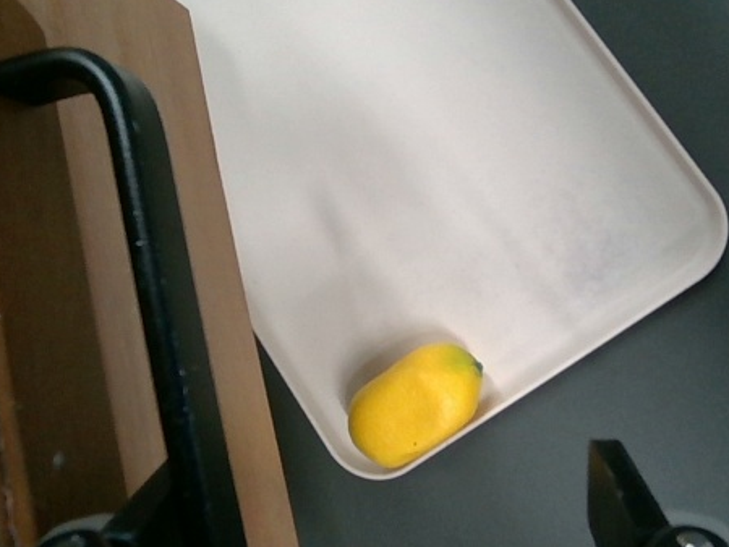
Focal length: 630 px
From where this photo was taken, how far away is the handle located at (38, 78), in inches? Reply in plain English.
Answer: Along the camera's viewing axis, the handle located at (38, 78) is 5.4 in out.
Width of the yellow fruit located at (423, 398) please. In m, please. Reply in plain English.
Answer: The yellow fruit located at (423, 398) is approximately 0.048 m in width.
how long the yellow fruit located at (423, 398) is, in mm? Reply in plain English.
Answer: Taking its longest dimension, the yellow fruit located at (423, 398) measures about 83 mm.
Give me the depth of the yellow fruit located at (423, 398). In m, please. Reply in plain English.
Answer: The camera is separated from the yellow fruit located at (423, 398) by 0.336 m.
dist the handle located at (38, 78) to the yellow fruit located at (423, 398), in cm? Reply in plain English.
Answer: A straight line from the handle located at (38, 78) to the yellow fruit located at (423, 398) would be 24.7 cm long.
